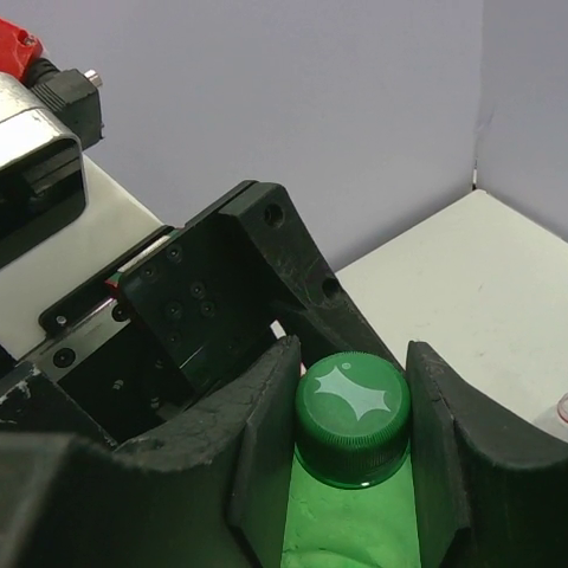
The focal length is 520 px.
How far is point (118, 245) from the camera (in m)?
0.159
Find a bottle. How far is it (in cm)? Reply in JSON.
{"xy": [349, 520], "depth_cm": 12.1}
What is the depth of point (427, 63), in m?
0.785
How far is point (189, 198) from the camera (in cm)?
66.5
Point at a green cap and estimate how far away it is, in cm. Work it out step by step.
Position in the image: (353, 397)
Endpoints: (353, 352), (353, 488)
Size in the image = 488 - 352 = 136 px
True size ~ 3.3 cm
Depth = focal length * true size / size in the image = 520 * 3.3 / 136 = 12.6 cm
